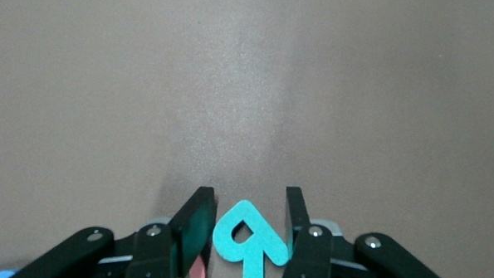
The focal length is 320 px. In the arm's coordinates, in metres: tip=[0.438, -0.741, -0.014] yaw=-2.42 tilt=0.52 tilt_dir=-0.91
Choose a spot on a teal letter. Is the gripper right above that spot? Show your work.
Teal letter: pixel (249, 244)
Where the gripper would land: (248, 215)
Gap right in the image ≈ 0.001 m
Gap up in the image ≈ -0.014 m
Image right, in the arm's axes = (cos(yaw), sin(yaw)) = (cos(-2.42), sin(-2.42)) = (-0.751, -0.661)
Image up, in the arm's axes = (-sin(yaw), cos(yaw)) = (0.661, -0.751)
Move = gap right × image right + gap up × image up = 0.001 × (-0.751, -0.661) + (-0.014) × (0.661, -0.751) = (-0.010, 0.010) m
New position = tip + move = (0.438, -0.741) + (-0.010, 0.010) = (0.428, -0.731) m
Length of the move = √((-0.010)² + 0.010²) = 0.014 m
Lined up (within 0.02 m)? 0.014 < 0.02, so yes
